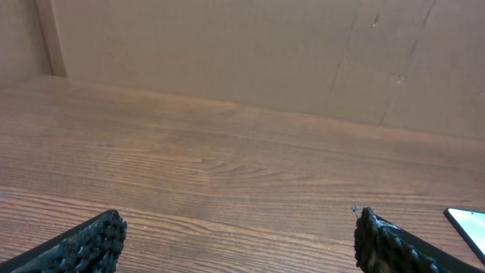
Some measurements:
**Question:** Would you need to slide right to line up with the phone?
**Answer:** yes

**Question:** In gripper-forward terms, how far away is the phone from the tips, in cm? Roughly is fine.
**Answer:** 19 cm

